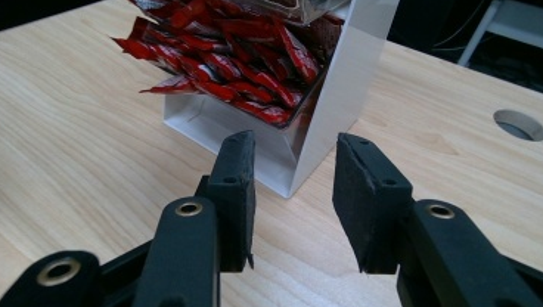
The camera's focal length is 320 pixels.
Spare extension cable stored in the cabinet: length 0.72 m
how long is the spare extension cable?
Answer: 0.72 m
How far apart are the spot at pixel (80,49) and the white dispenser at (348,67) in real space, point to point?
Answer: 0.321 m
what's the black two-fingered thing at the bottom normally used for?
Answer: gripping and picking up objects
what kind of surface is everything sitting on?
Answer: It's a light wood-grain tabletop.
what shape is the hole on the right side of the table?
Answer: The hole is round.
